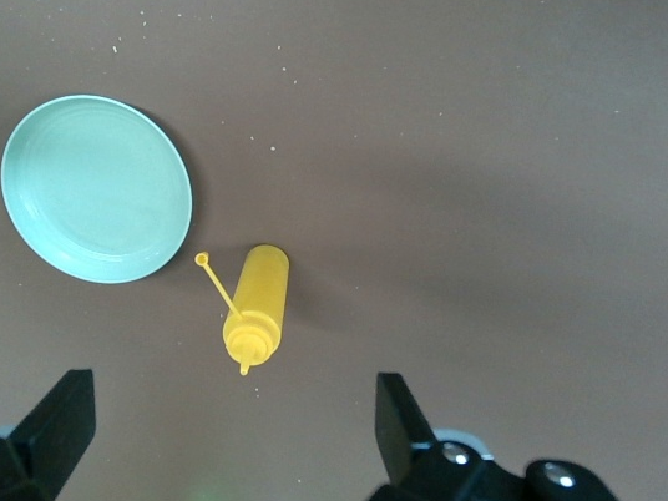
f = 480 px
Question: Which side should I shove the mint-green plate seen at (96, 186) from, right or left, so it slides out of the frame across the more distant side edge?
Answer: left

Question: Pushing the mint-green plate seen at (96, 186) from its right side in the image, would it travel toward the edge or the middle of the photo?
Answer: the edge

